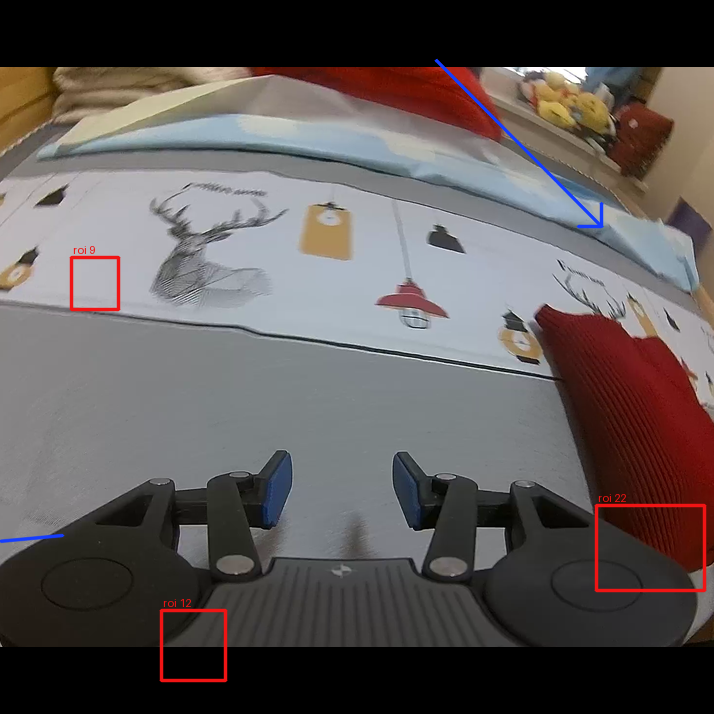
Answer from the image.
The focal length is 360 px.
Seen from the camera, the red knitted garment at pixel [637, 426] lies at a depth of 264mm.
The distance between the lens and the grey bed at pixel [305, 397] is 292mm.
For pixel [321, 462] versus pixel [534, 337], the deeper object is pixel [534, 337].
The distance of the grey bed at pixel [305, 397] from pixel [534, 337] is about 293mm.
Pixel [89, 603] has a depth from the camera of 38mm.
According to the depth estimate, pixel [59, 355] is 253mm from the camera.
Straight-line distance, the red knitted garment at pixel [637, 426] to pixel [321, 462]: 293mm.
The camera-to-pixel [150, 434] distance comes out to 241mm.
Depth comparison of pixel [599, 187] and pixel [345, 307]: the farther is pixel [599, 187].
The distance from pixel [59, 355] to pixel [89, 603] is 318mm.
